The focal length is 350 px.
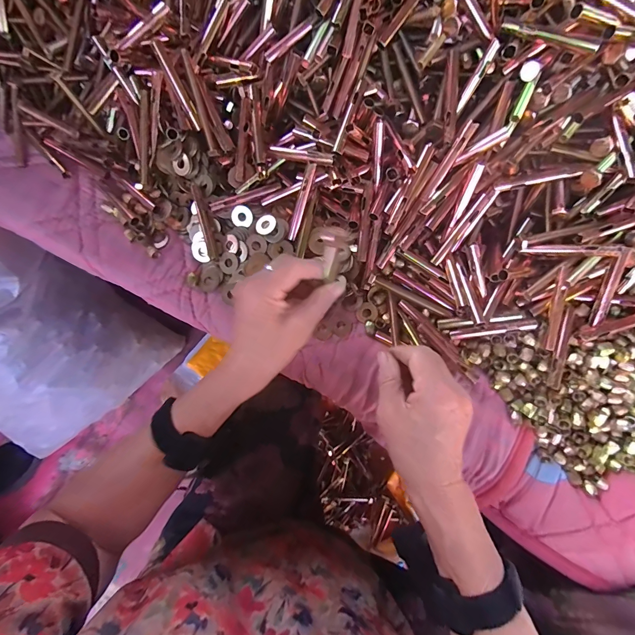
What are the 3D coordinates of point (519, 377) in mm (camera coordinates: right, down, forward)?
(218, 64, 373)

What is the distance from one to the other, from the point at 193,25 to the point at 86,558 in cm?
52.2

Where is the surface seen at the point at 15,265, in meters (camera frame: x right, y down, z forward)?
(-0.483, -0.084, 0.553)

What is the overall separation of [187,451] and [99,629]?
11.9 cm

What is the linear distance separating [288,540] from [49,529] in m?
0.243

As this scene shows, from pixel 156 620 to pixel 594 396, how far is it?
431 millimetres

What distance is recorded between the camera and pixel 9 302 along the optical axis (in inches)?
21.77

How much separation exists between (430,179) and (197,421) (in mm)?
324

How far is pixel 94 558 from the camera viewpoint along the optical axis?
10.78 inches

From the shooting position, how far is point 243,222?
405mm

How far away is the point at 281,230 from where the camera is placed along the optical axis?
1.280 ft

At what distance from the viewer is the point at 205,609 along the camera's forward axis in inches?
9.92

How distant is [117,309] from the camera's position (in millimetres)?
736

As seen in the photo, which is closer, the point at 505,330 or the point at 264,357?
the point at 264,357

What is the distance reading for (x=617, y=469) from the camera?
0.353 meters

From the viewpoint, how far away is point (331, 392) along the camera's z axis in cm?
38.2

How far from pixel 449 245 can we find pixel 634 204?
16.6cm

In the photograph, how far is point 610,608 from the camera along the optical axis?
32.9 centimetres

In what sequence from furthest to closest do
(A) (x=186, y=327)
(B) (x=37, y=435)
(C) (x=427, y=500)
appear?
(A) (x=186, y=327) → (B) (x=37, y=435) → (C) (x=427, y=500)

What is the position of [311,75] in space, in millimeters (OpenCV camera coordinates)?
(-7, -256, 365)

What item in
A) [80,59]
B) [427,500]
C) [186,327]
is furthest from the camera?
[186,327]

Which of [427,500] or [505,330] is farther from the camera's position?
[505,330]

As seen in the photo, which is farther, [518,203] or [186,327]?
[186,327]
